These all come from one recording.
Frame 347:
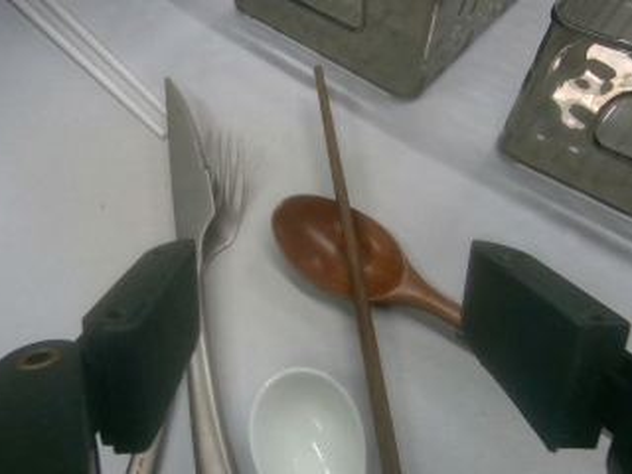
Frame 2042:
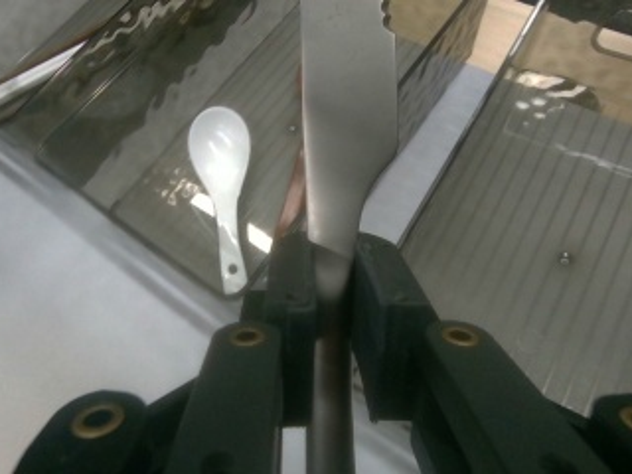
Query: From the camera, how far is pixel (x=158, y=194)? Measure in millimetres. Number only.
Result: 299
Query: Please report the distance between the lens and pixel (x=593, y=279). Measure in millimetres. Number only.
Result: 251
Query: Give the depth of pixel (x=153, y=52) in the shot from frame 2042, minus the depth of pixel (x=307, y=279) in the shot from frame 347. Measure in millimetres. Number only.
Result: 82
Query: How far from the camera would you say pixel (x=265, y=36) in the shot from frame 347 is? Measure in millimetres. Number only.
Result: 280
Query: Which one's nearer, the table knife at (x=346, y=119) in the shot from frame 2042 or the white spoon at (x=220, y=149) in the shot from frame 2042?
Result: table knife
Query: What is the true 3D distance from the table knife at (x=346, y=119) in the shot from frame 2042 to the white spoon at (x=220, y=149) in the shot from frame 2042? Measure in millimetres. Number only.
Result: 215
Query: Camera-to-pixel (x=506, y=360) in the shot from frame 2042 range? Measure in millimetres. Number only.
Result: 64
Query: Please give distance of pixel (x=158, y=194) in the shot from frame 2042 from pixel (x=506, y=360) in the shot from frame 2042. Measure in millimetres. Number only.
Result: 278
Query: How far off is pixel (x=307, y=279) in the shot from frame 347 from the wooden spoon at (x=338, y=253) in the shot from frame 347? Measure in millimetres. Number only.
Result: 18
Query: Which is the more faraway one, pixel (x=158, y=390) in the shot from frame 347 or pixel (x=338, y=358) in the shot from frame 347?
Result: pixel (x=338, y=358) in the shot from frame 347
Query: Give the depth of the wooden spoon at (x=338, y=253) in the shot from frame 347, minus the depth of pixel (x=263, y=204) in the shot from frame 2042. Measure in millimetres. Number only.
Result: -100
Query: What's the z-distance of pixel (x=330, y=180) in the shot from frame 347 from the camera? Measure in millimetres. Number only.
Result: 227
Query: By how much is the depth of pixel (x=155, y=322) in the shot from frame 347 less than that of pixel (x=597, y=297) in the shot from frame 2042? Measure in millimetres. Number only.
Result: 176
